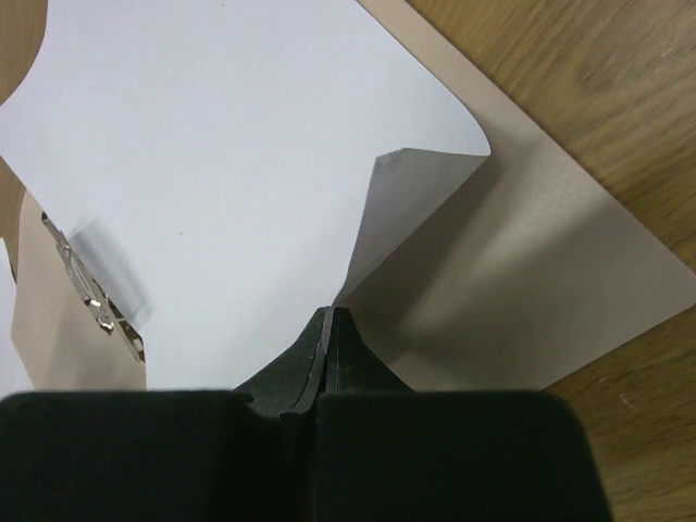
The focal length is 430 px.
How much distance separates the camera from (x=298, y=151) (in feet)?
0.503

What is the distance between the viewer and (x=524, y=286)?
11.6 cm

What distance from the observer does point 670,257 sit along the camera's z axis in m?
0.095

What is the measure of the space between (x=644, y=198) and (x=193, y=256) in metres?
0.182

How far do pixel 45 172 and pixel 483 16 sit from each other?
1.035 feet

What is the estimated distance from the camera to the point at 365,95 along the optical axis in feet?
0.434

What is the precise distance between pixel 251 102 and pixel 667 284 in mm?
144

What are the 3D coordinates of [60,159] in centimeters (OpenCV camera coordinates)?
(-19.2, -6.9, 27.9)

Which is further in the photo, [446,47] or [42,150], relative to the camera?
[42,150]

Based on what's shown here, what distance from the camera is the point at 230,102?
0.169 m

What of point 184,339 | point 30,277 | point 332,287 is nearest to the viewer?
point 332,287

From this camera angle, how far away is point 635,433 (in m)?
0.107

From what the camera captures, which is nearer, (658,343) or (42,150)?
(658,343)

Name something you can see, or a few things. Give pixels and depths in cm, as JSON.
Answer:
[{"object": "sheet", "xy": [239, 163], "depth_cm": 17.3}, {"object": "folder", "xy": [522, 283], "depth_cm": 11.6}]

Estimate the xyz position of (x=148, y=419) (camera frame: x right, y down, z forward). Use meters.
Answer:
(-0.016, 0.012, 0.033)

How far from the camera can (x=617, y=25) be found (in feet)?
0.302

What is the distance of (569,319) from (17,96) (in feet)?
1.233

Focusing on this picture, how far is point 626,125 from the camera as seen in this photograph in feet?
0.311
